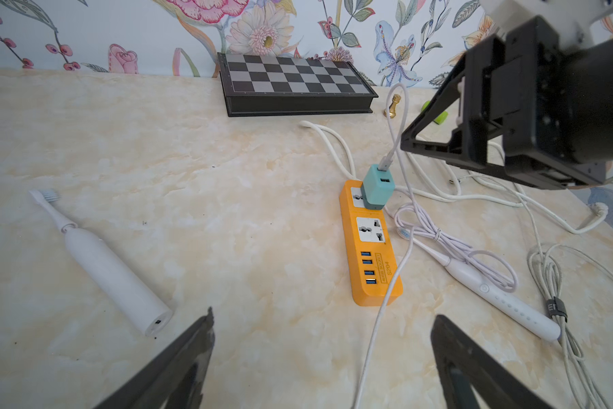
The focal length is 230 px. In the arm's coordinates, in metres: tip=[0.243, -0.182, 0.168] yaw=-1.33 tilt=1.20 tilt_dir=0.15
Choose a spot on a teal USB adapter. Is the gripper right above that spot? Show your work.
Teal USB adapter: at (377, 188)
Spot straight below the gripper: (286, 374)
Gap right in the image ~ 0.087 m
Gap up in the image ~ 0.172 m
Image right, in the arm's axes = (cos(yaw), sin(yaw)) = (cos(-1.33), sin(-1.33)) = (0.238, -0.971)
Image up, in the arm's axes = (-sin(yaw), cos(yaw)) = (0.971, 0.238)
Move = gap right * image right + gap up * image up = 0.087 * (0.238, -0.971) + 0.172 * (0.971, 0.238) = (0.188, -0.044) m
Target = tip + move = (0.243, -0.182) + (0.188, -0.044) = (0.431, -0.226) m
Distance to move = sqrt(0.188**2 + (-0.044)**2) = 0.193 m
Lined up (within 0.02 m)? 0.193 >= 0.02, so no
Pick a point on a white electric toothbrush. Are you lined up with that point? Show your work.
White electric toothbrush: at (106, 269)
Spot straight below the gripper: (286, 374)
Gap right in the image ~ -0.176 m
Gap up in the image ~ 0.069 m
Image right, in the arm's axes = (cos(yaw), sin(yaw)) = (cos(-1.33), sin(-1.33)) = (0.238, -0.971)
Image up, in the arm's axes = (-sin(yaw), cos(yaw)) = (0.971, 0.238)
Move = gap right * image right + gap up * image up = -0.176 * (0.238, -0.971) + 0.069 * (0.971, 0.238) = (0.025, 0.187) m
Target = tip + move = (0.243, -0.182) + (0.025, 0.187) = (0.268, 0.005) m
Distance to move = sqrt(0.025**2 + 0.187**2) = 0.189 m
Lined up (within 0.02 m)? 0.189 >= 0.02, so no
